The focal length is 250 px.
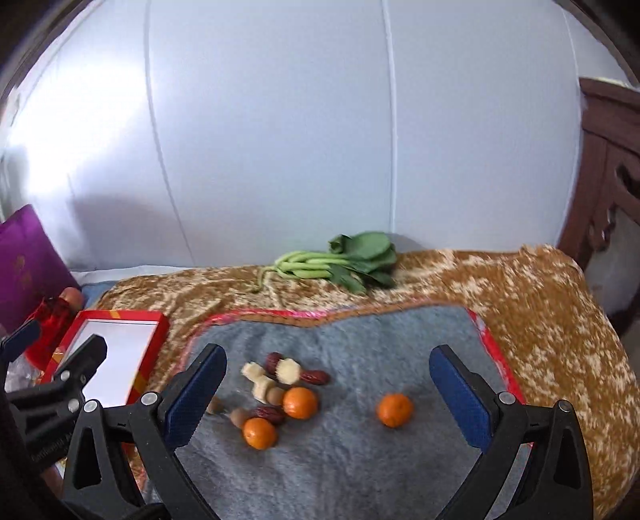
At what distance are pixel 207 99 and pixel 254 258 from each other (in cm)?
29.8

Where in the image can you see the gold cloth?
(541, 319)

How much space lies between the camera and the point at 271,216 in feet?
1.291

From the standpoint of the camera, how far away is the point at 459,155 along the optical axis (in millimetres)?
301

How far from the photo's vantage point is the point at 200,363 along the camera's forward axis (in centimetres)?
8.4

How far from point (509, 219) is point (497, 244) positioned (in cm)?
5.5

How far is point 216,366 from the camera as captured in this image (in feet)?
0.304

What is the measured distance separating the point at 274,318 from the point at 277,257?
149mm

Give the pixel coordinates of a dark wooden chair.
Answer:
(608, 180)

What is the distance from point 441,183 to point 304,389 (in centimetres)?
34.4

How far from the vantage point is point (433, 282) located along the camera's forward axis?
1.164ft

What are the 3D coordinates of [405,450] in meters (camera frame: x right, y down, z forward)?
(0.073, 0.164, 0.179)

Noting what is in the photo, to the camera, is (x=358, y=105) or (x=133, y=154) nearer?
(x=358, y=105)

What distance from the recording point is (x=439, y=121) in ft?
0.903

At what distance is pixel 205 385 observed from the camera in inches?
3.24

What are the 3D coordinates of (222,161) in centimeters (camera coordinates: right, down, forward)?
(-16.7, -18.0, 33.8)

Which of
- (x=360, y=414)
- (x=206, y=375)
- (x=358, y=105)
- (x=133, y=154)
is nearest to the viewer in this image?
(x=206, y=375)

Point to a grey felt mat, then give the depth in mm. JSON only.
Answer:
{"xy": [360, 460], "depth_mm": 178}

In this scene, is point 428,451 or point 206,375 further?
point 428,451

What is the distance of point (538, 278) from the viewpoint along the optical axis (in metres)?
0.301
